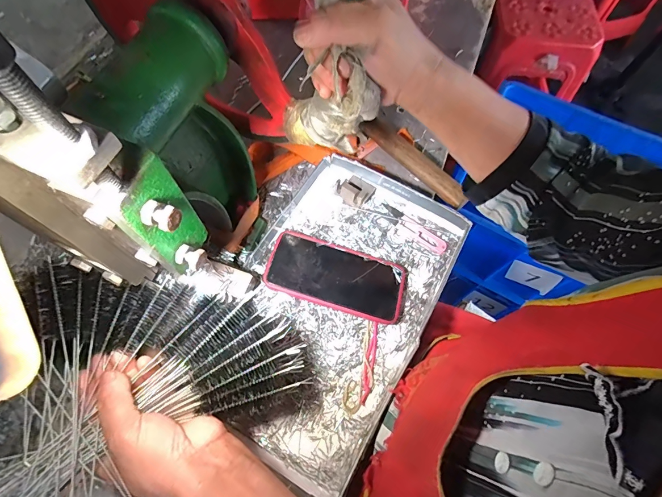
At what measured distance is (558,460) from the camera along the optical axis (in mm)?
198

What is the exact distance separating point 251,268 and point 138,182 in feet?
0.783

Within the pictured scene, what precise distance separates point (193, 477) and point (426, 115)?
0.324 meters

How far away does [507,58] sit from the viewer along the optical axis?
99.4cm

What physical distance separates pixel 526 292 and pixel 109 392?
87.9 cm

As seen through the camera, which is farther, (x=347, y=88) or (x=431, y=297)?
(x=431, y=297)

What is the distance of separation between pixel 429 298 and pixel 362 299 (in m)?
0.088

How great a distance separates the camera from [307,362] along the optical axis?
1.293 ft

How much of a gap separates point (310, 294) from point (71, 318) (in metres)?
0.219

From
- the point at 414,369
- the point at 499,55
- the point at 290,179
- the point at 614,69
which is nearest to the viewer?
the point at 414,369

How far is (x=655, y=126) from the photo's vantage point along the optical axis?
1.737 m

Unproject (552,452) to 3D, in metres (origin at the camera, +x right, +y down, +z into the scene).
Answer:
(0.126, 0.117, 0.203)

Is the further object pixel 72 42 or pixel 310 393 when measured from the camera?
pixel 72 42

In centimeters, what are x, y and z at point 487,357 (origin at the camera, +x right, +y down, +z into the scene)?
(13.1, 9.2, 29.8)

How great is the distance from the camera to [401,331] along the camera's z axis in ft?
1.384

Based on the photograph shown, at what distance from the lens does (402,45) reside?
24.2 centimetres

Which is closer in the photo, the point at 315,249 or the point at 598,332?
the point at 598,332

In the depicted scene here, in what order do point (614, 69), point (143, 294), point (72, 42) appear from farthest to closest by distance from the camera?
point (614, 69), point (72, 42), point (143, 294)

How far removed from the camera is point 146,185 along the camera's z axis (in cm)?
19.1

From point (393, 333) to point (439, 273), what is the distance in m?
0.099

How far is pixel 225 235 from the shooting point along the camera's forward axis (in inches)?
14.87

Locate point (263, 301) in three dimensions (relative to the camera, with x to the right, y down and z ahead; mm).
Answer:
(-76, 60, 401)

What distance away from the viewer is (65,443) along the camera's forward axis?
25.4 centimetres
